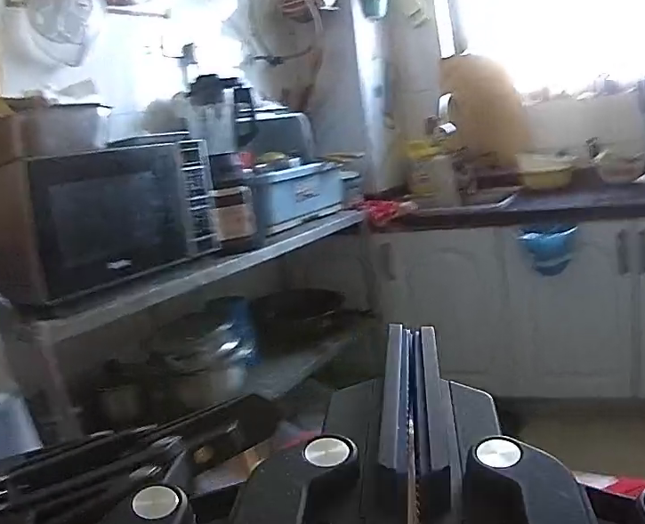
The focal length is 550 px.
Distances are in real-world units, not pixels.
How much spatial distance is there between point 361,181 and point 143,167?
1.070 m

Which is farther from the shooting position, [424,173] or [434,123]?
[424,173]

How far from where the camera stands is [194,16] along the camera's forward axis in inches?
64.30

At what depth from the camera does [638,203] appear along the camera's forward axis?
1.334 meters

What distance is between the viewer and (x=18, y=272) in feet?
3.001

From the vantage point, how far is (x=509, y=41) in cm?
198.0

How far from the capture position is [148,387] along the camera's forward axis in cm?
128.4

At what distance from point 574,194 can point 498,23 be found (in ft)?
2.786

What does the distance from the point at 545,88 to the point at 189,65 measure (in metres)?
1.337

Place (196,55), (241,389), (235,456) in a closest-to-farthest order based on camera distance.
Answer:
1. (235,456)
2. (241,389)
3. (196,55)

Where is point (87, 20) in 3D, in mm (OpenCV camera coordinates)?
(-628, -595, 1216)

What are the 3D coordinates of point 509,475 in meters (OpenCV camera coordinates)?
(0.026, 0.032, 0.073)

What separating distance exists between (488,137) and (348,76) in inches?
23.49

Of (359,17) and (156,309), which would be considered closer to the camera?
(156,309)

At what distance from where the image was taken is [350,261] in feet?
6.079

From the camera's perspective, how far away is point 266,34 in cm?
191.5

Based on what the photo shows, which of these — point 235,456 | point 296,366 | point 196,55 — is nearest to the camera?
point 235,456

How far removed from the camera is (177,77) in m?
1.603

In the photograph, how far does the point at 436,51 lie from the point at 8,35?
162.8 centimetres

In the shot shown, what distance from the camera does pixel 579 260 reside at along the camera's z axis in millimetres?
1460

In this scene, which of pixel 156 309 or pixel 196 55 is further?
pixel 196 55

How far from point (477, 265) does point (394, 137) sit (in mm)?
791

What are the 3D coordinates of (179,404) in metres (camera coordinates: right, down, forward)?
(-0.345, 0.338, 1.239)
